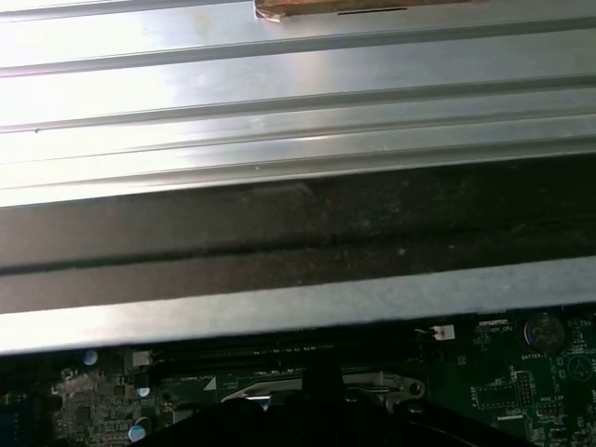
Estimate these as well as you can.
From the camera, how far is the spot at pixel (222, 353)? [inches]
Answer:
8in.
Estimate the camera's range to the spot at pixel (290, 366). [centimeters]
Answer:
19cm.
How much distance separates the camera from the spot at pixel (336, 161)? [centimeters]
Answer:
23cm.
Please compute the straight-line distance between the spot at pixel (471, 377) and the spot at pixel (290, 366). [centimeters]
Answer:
10cm.
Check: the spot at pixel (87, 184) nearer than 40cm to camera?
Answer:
Yes.
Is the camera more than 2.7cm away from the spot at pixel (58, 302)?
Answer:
Yes.
